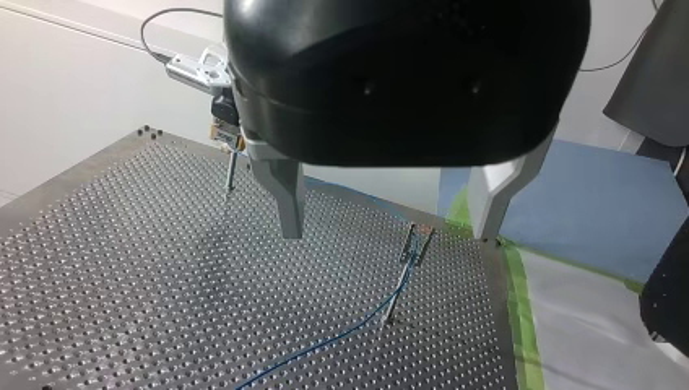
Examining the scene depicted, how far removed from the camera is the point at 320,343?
64.5 cm

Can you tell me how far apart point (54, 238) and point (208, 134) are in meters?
0.92

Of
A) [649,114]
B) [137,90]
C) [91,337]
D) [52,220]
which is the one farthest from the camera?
[137,90]

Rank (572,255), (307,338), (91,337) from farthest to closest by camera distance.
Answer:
1. (572,255)
2. (307,338)
3. (91,337)

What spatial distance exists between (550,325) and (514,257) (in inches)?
8.09

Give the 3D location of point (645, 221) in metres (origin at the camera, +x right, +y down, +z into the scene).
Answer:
(0.742, 0.029, 1.244)

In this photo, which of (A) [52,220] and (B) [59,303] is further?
(A) [52,220]

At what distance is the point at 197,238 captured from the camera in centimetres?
79.1

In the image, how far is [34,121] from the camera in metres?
1.64

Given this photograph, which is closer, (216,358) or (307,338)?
(216,358)

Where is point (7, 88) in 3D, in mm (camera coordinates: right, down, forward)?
(-1117, -397, 1607)

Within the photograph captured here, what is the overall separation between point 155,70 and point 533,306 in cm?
126.0

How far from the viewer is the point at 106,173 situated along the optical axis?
88.6cm

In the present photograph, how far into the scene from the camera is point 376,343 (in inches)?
27.20

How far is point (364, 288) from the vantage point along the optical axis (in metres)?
0.80

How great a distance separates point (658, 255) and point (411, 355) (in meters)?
0.80

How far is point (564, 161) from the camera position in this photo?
138.9 cm

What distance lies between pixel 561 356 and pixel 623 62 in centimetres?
107.7

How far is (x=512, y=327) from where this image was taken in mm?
813

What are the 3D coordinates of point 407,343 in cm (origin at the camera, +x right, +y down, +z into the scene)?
(8.1, 19.1, 70.8)

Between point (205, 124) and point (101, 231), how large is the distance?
879 millimetres

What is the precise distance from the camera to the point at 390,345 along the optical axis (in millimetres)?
695

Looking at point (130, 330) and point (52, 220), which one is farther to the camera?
point (52, 220)
